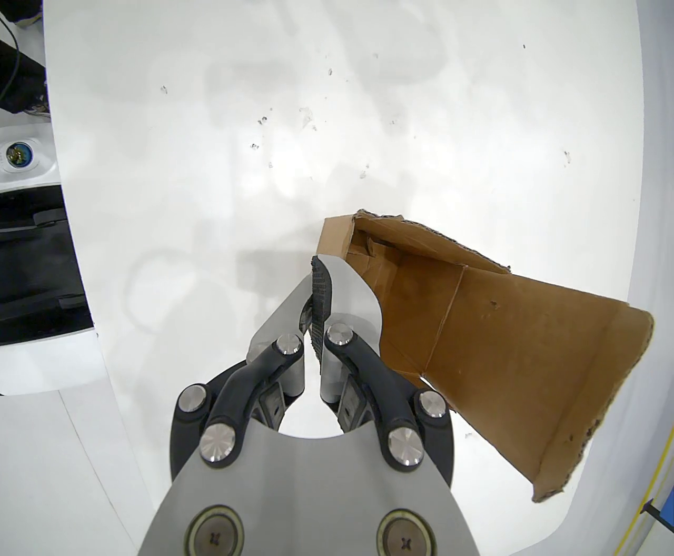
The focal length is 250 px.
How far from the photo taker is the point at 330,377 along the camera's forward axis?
0.087 meters

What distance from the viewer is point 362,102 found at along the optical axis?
20.8 cm

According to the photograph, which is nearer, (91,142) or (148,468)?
(91,142)

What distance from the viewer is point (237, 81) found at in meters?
0.190

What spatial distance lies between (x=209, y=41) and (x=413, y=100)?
0.166 metres

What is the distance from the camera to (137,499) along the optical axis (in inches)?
39.32

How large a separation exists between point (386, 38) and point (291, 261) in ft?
0.665

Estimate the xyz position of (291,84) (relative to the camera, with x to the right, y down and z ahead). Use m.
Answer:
(-0.028, -0.150, 0.196)

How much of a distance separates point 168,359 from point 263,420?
7.37 inches

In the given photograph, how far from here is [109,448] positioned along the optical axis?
0.939 metres

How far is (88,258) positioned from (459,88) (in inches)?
13.40

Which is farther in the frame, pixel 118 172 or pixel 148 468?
pixel 148 468

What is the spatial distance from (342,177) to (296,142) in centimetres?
4.6

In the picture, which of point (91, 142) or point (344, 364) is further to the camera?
point (91, 142)

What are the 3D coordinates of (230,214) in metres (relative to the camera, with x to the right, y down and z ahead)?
(-0.078, -0.049, 0.206)

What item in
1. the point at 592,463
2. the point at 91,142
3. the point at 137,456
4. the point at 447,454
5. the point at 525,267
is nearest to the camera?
the point at 447,454

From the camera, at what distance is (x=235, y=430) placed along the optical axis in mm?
61

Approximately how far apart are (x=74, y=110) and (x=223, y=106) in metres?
0.107

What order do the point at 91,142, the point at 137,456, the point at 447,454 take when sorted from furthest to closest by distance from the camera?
1. the point at 137,456
2. the point at 91,142
3. the point at 447,454

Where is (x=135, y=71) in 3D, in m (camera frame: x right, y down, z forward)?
(-0.140, -0.150, 0.177)

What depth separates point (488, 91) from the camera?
0.735 feet

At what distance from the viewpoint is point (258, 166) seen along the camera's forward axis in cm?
20.3

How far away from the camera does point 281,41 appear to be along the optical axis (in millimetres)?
189
